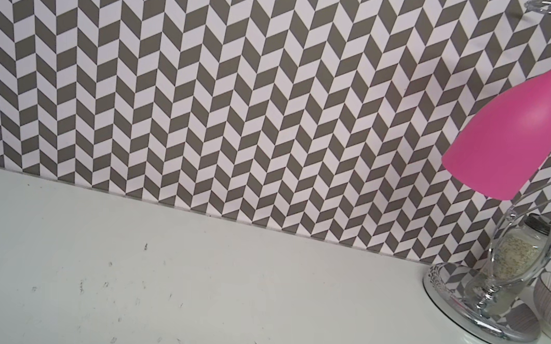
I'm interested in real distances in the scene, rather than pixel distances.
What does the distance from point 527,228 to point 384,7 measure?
36.7cm

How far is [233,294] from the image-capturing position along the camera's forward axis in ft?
1.228

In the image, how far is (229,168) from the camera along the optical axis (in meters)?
0.515

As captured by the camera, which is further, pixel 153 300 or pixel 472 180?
pixel 472 180

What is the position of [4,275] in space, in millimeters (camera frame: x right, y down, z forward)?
(-255, 91, 286)

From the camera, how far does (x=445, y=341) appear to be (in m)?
0.428

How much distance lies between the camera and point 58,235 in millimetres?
355

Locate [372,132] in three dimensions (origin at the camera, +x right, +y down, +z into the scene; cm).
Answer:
(13.5, -4.8, 53.6)

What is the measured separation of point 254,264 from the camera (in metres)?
0.436

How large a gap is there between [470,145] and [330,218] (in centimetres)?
22.5

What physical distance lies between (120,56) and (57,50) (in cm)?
7.7

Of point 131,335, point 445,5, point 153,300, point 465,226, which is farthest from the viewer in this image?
point 465,226

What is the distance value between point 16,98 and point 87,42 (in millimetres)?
123

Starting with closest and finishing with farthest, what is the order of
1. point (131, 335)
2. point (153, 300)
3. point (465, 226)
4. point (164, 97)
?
point (131, 335) < point (153, 300) < point (164, 97) < point (465, 226)

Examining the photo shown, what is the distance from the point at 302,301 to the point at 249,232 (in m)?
0.135

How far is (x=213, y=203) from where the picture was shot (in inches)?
20.90

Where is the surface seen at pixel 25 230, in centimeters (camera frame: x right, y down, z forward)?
(-27.6, 6.1, 34.5)

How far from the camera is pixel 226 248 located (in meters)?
0.449

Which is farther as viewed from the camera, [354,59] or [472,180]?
[354,59]

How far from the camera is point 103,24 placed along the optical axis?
42.2 centimetres

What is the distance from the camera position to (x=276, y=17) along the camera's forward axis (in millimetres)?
458

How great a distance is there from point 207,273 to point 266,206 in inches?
7.07

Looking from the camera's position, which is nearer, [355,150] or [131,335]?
[131,335]
